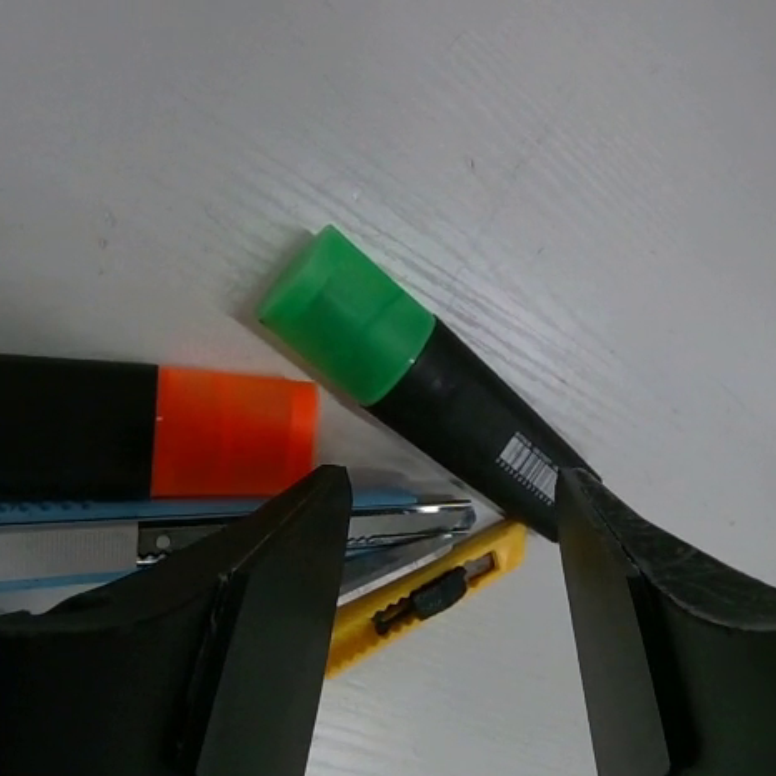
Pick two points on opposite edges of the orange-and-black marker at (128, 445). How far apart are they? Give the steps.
Actual size ≈ 2.7 cm
Edges: (128, 363), (128, 498)
Apparent size = 498 − 363 = 135 px
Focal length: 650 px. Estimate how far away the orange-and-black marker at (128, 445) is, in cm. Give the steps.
Depth = focal length × actual size / apparent size = 650 × 2.7 / 135 = 13.0 cm
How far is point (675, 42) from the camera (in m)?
0.183
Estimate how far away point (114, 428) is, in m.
0.121
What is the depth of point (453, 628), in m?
0.183
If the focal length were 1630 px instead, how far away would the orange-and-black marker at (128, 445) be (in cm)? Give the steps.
Depth = focal length × actual size / apparent size = 1630 × 2.7 / 135 = 32.6 cm
